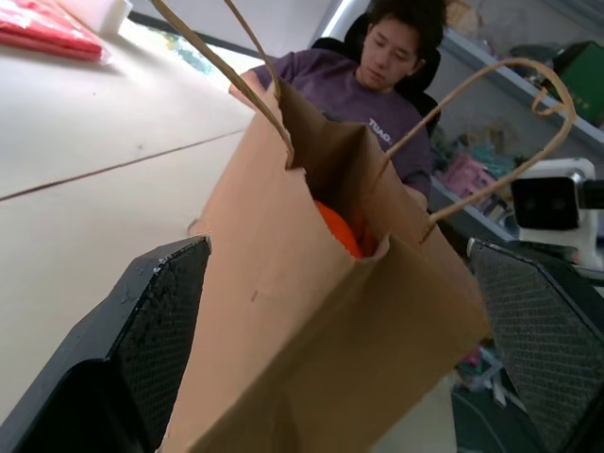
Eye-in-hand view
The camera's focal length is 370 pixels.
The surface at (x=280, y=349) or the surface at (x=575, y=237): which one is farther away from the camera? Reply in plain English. The surface at (x=575, y=237) is the farther one.
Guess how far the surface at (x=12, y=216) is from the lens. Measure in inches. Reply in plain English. Depth: 9.6 inches.
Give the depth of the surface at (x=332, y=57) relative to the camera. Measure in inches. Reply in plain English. 43.4 inches.
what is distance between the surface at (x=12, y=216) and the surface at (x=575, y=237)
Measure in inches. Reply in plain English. I get 15.2 inches.
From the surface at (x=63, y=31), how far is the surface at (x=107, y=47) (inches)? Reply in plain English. roughly 4.7 inches
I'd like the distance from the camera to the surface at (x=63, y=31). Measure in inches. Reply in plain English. About 17.7 inches from the camera.
